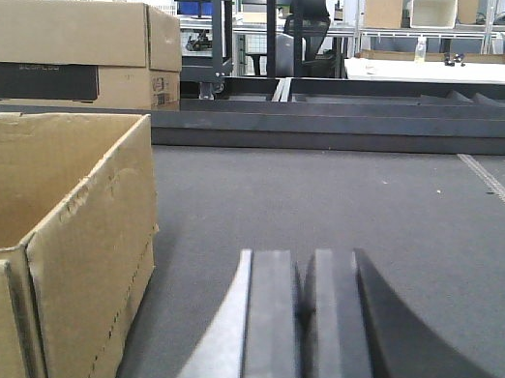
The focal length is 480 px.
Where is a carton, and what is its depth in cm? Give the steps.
Location: (58, 52)
Edges: (82, 105), (86, 1)
Apparent size = √((86 - 82)² + (105 - 1)²) = 104 px
Physical size ≈ 21.5 cm
Distance from the camera = focal length · physical size / apparent size = 480 · 21.5 / 104 = 99.2 cm
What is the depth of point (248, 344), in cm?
8.0
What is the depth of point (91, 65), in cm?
100.7
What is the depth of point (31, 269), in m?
0.260
